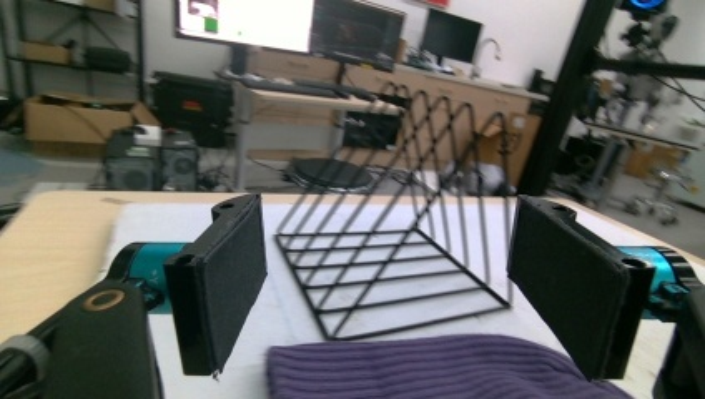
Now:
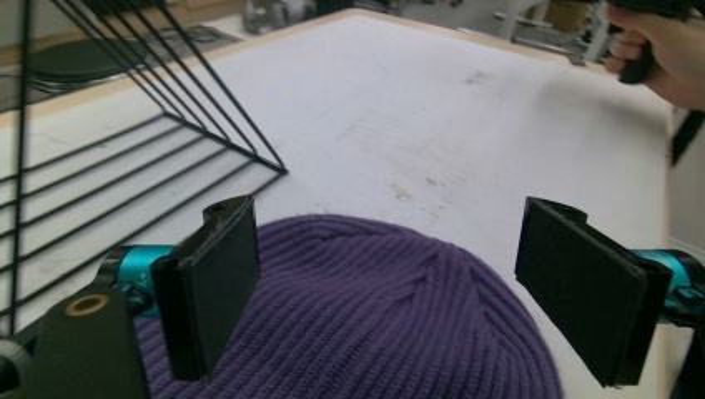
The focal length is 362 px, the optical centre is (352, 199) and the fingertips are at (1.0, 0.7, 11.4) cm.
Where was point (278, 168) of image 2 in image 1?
[504, 302]
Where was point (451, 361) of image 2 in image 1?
out of view
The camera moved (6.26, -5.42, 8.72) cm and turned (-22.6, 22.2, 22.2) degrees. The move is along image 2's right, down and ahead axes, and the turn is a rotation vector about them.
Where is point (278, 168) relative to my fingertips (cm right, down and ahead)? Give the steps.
In image 1: (504, 302)
Lens distortion: small
Without the rotation = (504, 302) rotated by (22.6, -22.2, -22.2) degrees = (355, 123)
Disparity in x = 355 - 278 = 77 px
Pixels from centre = 355 - 352 = 3 px
Depth = (focal length · move right - pixels from centre · move ahead) / disparity = (362 · 6.26 - 3 · 8.72) / 77 = (2266.12 - 26.16) / 77 = 2239.96 / 77 = 29.1 cm
Right of the camera = (x - centre x) · depth / focal length = (278 - 352) · 29.1 / 362 = -5.9 cm
Down from the camera = (y - centre y) · depth / focal length = (168 - 199) · 29.1 / 362 = -2.5 cm
Offset = (right, down, depth) - fingertips = (-5.9, -2.5, 29.1) - (1.0, 0.7, 11.4) = (-6.9, -3.2, 17.7) cm
Between the fingers? no
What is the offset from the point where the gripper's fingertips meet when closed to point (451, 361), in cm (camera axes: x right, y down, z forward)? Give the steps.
In image 1: out of view, so can't triangulate
Depth by eye ≈ 15.3 cm
Right of the camera = (x - centre x) · depth / focal length = (451 - 352) · 15.3 / 362 = 4.2 cm
Down from the camera = (y - centre y) · depth / focal length = (361 - 199) · 15.3 / 362 = 6.8 cm
Offset = (right, down, depth) - fingertips = (4.2, 6.8, 15.3) - (1.0, 0.7, 11.4) = (3.2, 6.1, 3.9) cm
Between the fingers? no
